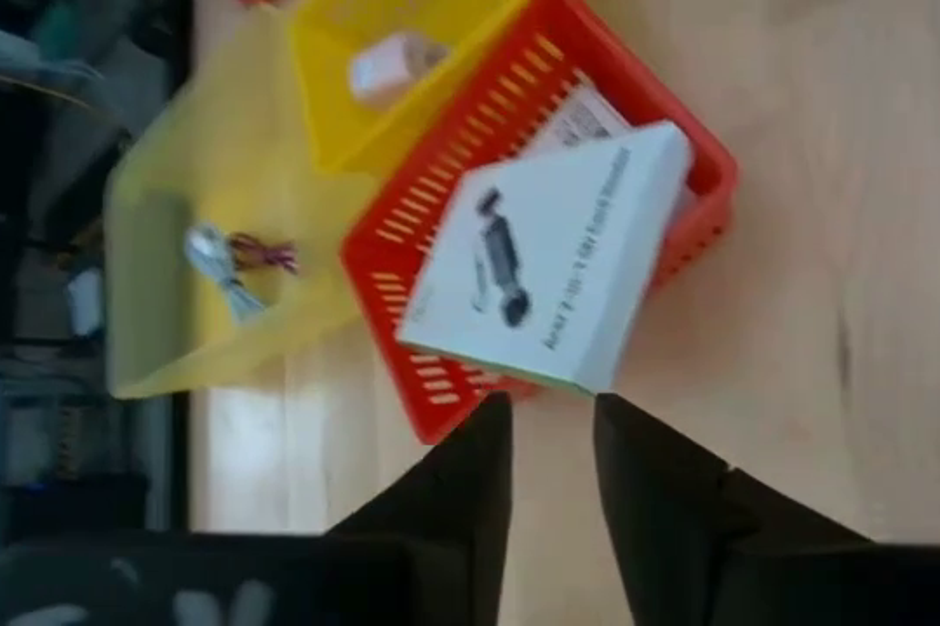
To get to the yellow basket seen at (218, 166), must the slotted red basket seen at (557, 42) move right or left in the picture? Left.
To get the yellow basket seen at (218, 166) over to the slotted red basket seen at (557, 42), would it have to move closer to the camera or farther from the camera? Closer.
